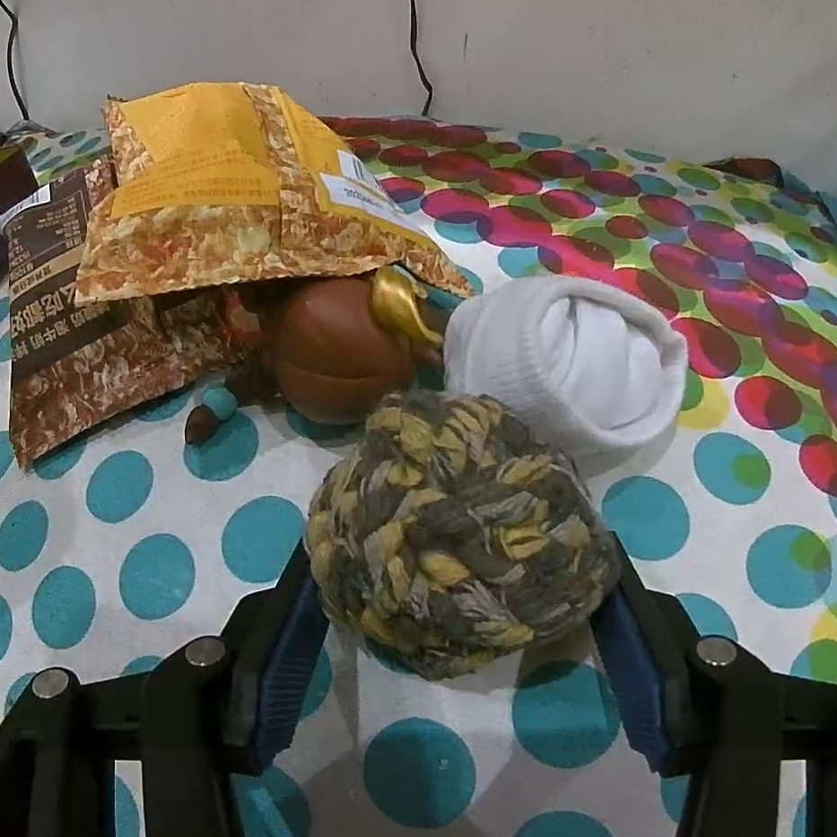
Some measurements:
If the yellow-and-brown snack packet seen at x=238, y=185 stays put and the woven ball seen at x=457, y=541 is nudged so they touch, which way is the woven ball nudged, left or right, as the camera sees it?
left
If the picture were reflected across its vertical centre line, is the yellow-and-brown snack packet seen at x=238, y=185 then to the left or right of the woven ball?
right
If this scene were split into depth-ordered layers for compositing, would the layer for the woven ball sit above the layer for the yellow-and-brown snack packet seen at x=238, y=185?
yes
